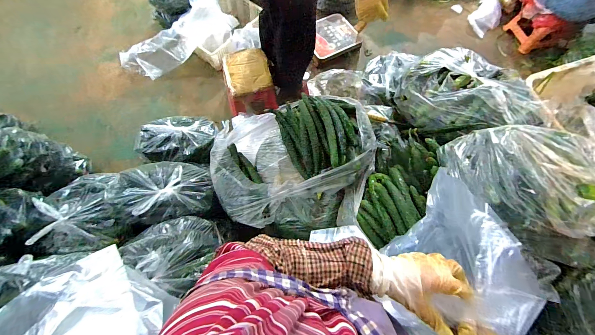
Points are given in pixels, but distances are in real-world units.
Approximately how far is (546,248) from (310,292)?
0.823m

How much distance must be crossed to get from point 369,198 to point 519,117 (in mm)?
573

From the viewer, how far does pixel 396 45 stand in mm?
1770

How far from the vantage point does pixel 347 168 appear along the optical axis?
935mm

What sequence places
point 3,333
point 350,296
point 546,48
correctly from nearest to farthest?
point 350,296 → point 3,333 → point 546,48

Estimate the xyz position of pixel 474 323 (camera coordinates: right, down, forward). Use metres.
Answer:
(0.243, 0.214, 0.360)

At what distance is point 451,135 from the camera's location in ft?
2.971

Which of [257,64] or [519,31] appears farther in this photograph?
[519,31]

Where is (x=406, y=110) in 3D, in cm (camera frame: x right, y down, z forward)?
(42.7, -22.3, 103.3)

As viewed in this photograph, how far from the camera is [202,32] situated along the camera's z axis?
5.117 ft

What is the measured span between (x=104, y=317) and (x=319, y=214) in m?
0.670

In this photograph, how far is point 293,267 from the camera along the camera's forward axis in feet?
1.154

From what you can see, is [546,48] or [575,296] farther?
[546,48]

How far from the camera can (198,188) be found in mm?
1014

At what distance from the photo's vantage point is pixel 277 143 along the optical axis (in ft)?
3.608

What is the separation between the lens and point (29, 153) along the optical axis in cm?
105.4

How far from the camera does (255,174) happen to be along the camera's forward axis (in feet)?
3.593

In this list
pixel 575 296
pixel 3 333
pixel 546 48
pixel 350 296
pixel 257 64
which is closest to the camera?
pixel 350 296

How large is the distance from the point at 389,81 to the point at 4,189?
176.6cm

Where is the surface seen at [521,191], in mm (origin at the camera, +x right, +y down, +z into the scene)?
(594, 65, 695)

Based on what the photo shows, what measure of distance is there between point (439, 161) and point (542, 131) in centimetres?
29.9

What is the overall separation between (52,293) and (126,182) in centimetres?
41.9

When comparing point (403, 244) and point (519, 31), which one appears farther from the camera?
point (519, 31)
